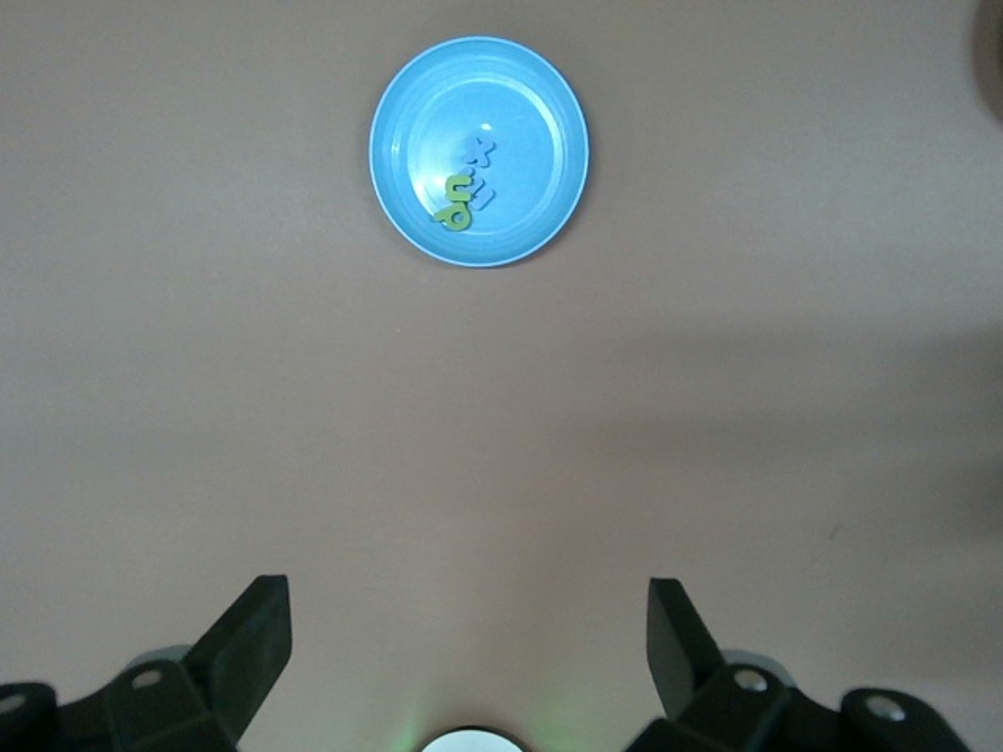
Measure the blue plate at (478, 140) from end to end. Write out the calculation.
Actual span: about 19.8 cm
Opposite edges: (479, 38), (479, 265)
Span in the image = 265 - 38 = 227 px
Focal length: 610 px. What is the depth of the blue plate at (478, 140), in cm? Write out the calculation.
Distance from the camera = focal length * actual span / span in the image = 610 * 19.8 / 227 = 53.2 cm
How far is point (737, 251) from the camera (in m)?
0.579
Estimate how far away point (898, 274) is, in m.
0.578
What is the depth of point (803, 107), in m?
0.552
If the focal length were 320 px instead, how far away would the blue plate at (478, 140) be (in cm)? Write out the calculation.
Distance from the camera = focal length * actual span / span in the image = 320 * 19.8 / 227 = 27.9 cm
